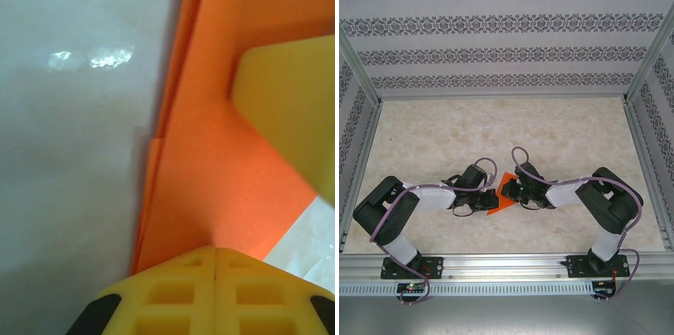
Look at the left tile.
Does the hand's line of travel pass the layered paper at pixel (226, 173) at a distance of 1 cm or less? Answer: No
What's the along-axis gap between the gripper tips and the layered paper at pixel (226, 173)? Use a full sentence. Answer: The layered paper at pixel (226, 173) lies ahead of the gripper tips, along the gripper axis, by 0.4 in.
